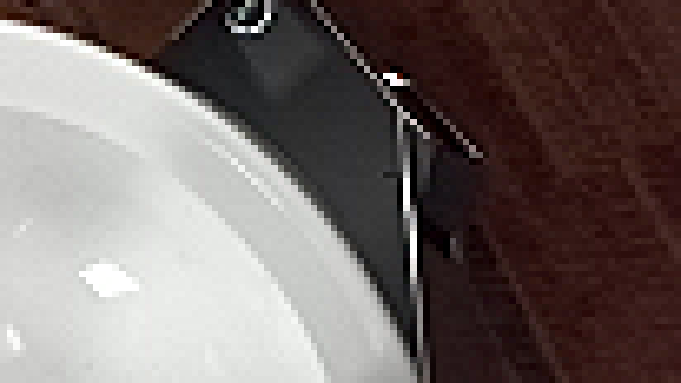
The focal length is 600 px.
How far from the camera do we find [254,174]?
0.483 ft

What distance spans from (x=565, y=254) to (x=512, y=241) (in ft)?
0.204

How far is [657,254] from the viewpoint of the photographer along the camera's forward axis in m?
0.769

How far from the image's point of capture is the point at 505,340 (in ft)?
2.691

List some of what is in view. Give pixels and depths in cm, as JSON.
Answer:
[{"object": "white bowl", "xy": [36, 267], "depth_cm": 16.3}]

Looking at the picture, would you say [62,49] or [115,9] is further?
[115,9]

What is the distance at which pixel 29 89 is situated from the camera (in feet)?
0.484

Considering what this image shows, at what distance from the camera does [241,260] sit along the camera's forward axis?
16.5 centimetres

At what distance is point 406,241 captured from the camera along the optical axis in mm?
539

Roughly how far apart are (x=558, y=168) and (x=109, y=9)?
2.470ft

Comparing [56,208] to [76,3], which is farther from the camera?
[76,3]

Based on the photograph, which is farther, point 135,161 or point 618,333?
point 618,333

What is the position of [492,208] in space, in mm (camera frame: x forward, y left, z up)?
(816, -194, -21)

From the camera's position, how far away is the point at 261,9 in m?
0.593

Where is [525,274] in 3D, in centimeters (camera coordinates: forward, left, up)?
(80.9, -23.2, -10.5)

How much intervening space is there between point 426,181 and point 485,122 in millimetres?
290

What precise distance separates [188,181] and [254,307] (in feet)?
0.135

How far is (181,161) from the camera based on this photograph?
0.149m
